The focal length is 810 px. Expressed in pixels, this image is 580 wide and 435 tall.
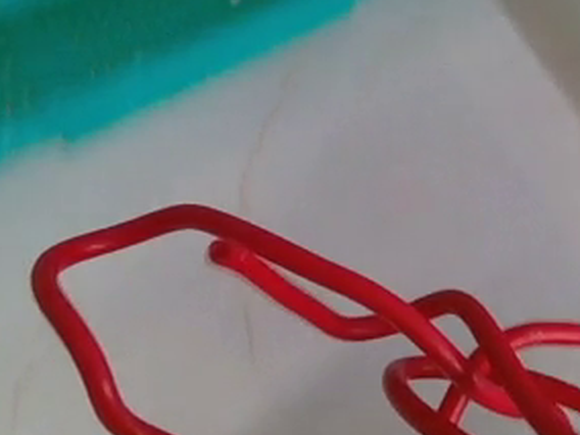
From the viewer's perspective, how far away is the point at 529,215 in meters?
0.487

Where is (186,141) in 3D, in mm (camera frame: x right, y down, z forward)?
(-49, -36, 382)

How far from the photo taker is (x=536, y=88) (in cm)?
53.7

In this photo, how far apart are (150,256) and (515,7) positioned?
0.376 m

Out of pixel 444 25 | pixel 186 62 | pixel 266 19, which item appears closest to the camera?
pixel 186 62

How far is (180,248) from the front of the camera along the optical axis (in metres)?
0.358

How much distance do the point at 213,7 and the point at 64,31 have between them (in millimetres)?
80

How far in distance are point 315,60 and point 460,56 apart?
11.6cm

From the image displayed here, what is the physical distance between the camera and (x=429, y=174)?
457 millimetres

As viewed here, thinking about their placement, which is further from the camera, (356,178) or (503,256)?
(503,256)

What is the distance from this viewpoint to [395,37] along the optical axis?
48.5 cm

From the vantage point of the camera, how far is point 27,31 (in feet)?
1.171

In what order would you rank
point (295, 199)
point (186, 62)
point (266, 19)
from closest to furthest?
point (186, 62) → point (266, 19) → point (295, 199)

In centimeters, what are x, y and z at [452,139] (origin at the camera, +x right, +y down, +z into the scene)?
(9.6, -4.6, 47.7)

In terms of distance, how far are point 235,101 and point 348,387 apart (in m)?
0.151

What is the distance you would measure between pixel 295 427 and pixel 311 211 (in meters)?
0.108

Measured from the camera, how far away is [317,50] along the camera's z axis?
1.471 ft

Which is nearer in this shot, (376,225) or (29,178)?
(29,178)

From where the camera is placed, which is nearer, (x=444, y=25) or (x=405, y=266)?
(x=405, y=266)

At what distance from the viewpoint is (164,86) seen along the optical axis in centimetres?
26.1

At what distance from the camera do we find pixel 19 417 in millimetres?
299

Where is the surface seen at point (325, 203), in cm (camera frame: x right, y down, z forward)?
(1.8, -0.7, 41.1)

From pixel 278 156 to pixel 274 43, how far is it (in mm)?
117
